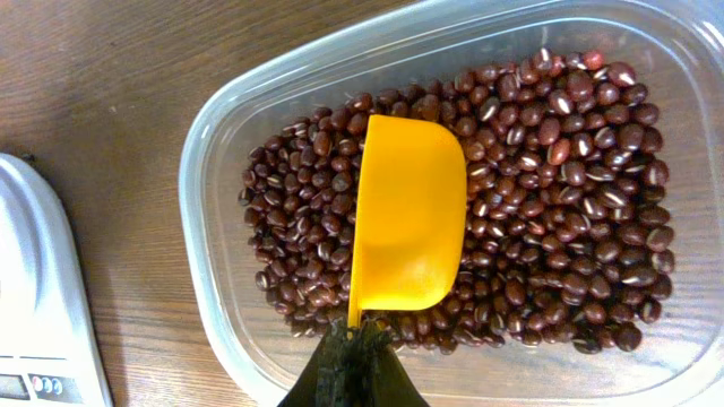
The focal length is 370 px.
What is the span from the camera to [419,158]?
10.1 centimetres

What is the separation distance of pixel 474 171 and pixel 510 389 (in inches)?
4.34

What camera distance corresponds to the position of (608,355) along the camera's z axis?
14.8cm

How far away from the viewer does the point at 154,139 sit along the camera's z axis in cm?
23.7

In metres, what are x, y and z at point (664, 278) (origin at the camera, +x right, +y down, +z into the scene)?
(0.086, 0.021, 0.102)

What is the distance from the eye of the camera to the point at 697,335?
0.446 ft

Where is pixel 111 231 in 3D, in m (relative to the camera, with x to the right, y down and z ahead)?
(-0.178, 0.020, 0.262)

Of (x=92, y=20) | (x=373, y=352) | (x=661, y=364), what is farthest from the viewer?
(x=92, y=20)

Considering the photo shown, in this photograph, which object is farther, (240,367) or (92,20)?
(92,20)

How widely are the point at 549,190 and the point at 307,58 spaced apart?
0.09 m

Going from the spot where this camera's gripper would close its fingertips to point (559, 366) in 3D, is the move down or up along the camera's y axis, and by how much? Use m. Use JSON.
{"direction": "down", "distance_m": 0.035}

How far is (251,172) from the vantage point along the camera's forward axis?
144mm

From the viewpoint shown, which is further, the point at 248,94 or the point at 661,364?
the point at 661,364

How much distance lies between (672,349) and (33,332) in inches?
15.43

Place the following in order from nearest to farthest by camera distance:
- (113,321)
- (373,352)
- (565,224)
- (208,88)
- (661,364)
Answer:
(373,352) → (565,224) → (661,364) → (208,88) → (113,321)

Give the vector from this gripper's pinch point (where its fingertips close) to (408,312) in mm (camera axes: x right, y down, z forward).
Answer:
(18, 3, 32)

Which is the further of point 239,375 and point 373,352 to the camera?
point 239,375

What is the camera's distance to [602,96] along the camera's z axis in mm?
102

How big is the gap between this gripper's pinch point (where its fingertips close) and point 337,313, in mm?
45

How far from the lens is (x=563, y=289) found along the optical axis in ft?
0.38

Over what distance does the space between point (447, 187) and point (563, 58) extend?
0.05m

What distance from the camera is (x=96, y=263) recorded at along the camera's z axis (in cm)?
27.3

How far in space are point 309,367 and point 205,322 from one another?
0.261 ft

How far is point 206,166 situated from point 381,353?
92 millimetres

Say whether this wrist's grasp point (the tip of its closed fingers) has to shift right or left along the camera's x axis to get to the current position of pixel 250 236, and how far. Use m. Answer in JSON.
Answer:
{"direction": "left", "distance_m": 0.045}

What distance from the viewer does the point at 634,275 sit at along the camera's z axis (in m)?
0.10

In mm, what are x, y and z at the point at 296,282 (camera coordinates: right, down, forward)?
(-24, 31, 144)
